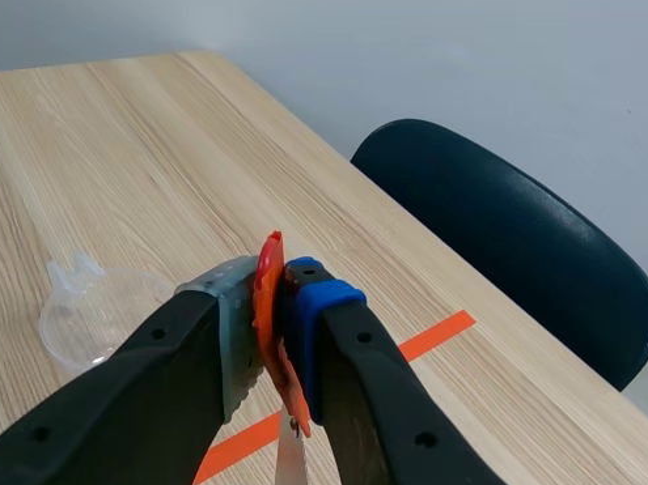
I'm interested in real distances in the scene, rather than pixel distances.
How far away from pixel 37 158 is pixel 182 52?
361mm

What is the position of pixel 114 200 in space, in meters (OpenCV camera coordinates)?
(-0.234, -0.046, 0.573)

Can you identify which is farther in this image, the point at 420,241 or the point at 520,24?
the point at 520,24

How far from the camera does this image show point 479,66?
915 millimetres

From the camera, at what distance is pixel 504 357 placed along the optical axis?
0.502 m

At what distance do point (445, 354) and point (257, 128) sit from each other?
1.379 feet

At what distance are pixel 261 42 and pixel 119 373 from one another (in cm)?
88.5

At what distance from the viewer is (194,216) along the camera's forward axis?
22.64 inches

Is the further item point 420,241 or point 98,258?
point 420,241

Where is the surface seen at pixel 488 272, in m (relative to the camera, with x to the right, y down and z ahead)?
(0.199, 0.037, 0.618)

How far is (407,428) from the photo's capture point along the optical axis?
66 mm

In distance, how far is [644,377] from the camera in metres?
1.472

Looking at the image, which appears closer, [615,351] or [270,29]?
[615,351]

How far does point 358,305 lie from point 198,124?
2.178ft

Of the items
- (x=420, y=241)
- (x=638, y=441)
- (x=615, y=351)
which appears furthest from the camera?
(x=420, y=241)

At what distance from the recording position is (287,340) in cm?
11.8

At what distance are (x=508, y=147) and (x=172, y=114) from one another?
25.71 inches

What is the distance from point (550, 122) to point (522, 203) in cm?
46.9

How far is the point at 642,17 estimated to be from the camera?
2.818ft

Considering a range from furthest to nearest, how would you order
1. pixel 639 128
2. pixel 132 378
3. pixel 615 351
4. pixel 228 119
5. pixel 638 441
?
pixel 639 128
pixel 228 119
pixel 615 351
pixel 638 441
pixel 132 378

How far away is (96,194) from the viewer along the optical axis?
22.64 inches

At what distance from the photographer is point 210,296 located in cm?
10.2

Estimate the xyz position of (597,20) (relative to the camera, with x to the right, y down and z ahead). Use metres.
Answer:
(0.457, -0.371, 0.862)
